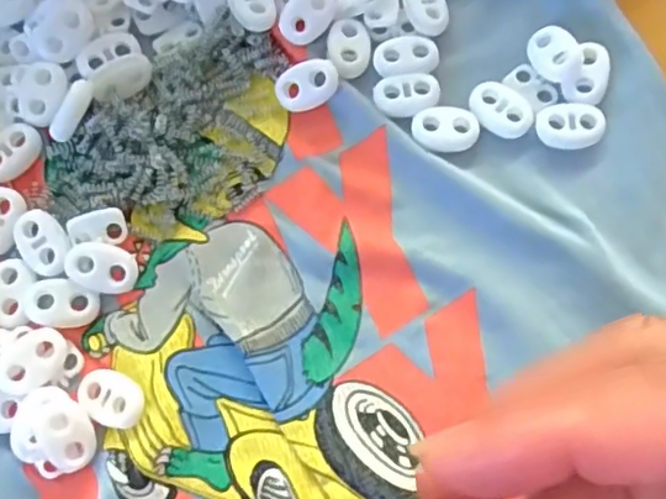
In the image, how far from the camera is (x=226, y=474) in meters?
0.211

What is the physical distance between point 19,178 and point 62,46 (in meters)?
0.048

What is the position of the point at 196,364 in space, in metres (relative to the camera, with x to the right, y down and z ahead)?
(-0.043, 0.036, 0.221)

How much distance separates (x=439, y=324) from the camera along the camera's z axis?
0.220 metres

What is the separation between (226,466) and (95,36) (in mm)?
152

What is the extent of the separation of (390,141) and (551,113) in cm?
5.4

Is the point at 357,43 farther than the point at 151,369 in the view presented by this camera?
Yes

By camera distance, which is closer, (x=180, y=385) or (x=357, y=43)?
(x=180, y=385)

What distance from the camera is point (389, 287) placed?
22.4 centimetres

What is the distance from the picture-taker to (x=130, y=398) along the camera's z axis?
21.1 cm

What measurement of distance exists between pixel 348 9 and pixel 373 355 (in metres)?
0.119

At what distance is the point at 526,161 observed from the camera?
0.773ft

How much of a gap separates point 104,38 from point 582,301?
18.3cm

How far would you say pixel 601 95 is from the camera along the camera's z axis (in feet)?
0.772

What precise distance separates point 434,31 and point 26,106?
0.466 ft

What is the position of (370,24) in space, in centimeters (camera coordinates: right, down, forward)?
(1.3, -7.9, 24.8)

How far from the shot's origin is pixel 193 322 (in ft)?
0.739

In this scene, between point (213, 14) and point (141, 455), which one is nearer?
point (141, 455)

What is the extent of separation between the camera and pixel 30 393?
21.1 centimetres

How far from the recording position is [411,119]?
0.776 ft

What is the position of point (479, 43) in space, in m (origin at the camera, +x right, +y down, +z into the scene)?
(0.051, -0.072, 0.247)
